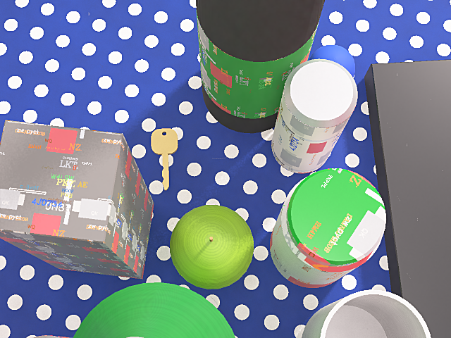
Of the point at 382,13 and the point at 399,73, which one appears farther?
the point at 382,13

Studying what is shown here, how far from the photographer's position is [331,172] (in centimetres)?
45.6

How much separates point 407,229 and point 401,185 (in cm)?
3.7

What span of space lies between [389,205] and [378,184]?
3.6 cm

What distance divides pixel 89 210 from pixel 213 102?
0.213 m

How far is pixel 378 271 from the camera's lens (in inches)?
22.77

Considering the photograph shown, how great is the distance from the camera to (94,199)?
1.290 feet

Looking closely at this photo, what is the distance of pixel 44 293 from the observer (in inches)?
22.52

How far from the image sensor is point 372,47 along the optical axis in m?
0.634

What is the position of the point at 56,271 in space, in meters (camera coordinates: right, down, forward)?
(-0.145, 0.088, 0.577)

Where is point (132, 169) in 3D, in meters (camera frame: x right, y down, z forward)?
(-0.063, 0.000, 0.454)

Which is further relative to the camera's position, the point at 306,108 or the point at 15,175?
the point at 306,108

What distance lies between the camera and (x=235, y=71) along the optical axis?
485mm

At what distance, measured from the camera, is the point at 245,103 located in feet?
1.767

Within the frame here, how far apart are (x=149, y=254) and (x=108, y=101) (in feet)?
0.482

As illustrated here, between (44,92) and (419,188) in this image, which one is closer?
(419,188)

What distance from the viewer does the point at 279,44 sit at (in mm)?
439

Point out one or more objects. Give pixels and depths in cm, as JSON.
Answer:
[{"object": "jar", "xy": [327, 227], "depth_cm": 44.6}, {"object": "can", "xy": [312, 114], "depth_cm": 47.4}]
